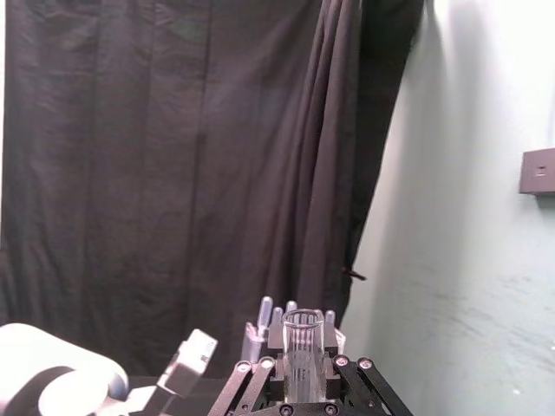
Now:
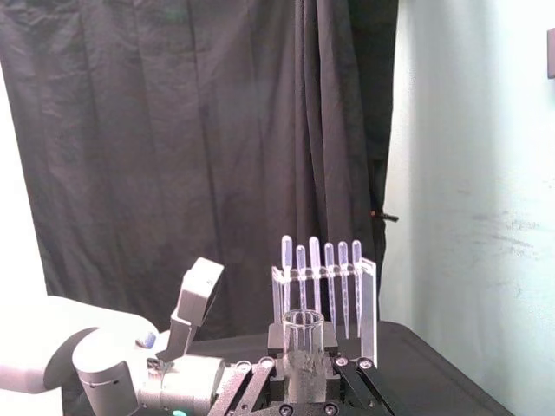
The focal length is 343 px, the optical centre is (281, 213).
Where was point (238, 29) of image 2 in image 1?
[251, 70]
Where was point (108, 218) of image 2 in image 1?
[80, 223]
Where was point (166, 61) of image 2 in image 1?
[174, 84]
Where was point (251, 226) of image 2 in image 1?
[224, 259]
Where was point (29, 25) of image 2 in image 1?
[44, 17]
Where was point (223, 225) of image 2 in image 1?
[196, 253]
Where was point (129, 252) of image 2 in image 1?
[93, 262]
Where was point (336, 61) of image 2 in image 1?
[338, 126]
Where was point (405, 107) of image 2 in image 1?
[390, 175]
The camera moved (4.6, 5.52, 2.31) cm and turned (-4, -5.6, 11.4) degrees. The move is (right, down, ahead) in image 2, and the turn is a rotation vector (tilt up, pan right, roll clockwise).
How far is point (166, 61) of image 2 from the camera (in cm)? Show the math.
In image 1: (174, 84)
Lens distortion: small
Without the rotation = (174, 84) rotated by (4, 5.6, -11.4) degrees = (182, 81)
Disparity in y = 81 - 61 = 20 px
Pixels from centre = 81 - 213 = -132 px
Depth = (focal length * move down - pixels from centre * move ahead) / disparity = (343 * 5.52 - (-132) * 2.31) / 20 = (1893.36 - (-304.92)) / 20 = 2198.28 / 20 = 109.9 cm
